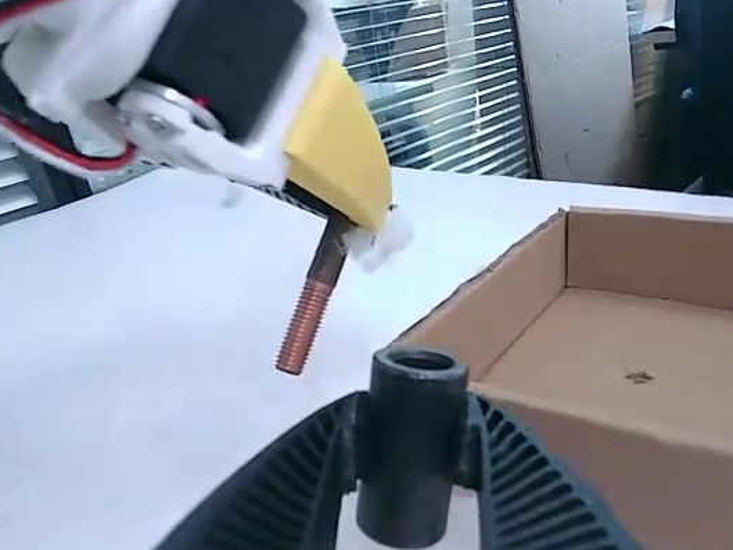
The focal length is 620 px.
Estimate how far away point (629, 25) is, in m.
1.368
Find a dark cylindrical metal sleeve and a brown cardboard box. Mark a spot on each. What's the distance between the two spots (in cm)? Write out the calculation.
Dark cylindrical metal sleeve: at (406, 448), depth: about 11.7 cm
Brown cardboard box: at (674, 351), depth: about 26.5 cm
Offset across the image: about 10.8 cm
Depth offset = 26.5 - 11.7 = 14.8 cm
Distance = sqrt(offset across the image^2 + depth offset^2) = sqrt(10.8^2 + 14.8^2) = 18.3 cm
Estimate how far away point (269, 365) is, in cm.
30.2
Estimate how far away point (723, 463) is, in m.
0.148
